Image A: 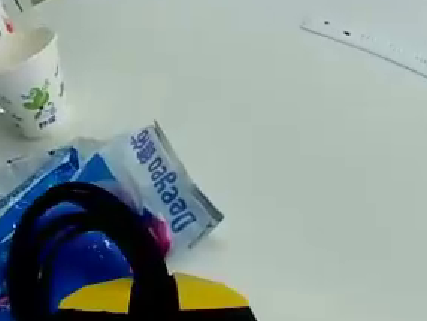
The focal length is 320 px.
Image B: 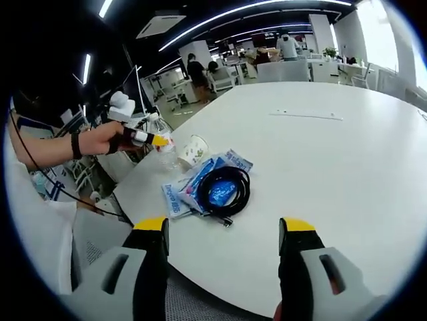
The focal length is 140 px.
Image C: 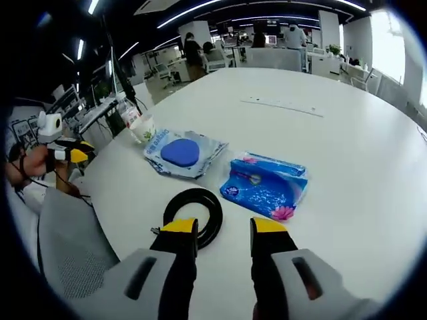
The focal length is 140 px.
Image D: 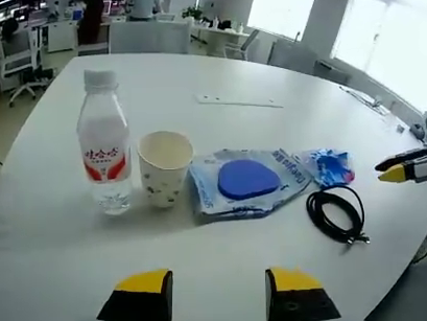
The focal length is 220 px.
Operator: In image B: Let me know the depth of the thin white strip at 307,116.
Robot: I'd say 17.0in.
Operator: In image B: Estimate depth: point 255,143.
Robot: Maybe 15.7in.
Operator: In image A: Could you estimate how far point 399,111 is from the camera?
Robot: Close to 11.0in.
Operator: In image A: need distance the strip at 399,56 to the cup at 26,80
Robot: About 16.7in.
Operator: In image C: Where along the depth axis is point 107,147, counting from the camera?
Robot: It's about 18.0in away.
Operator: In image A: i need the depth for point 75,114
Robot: 10.4in from the camera.
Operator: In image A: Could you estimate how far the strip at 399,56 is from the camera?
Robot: The strip at 399,56 sits about 13.7in away.
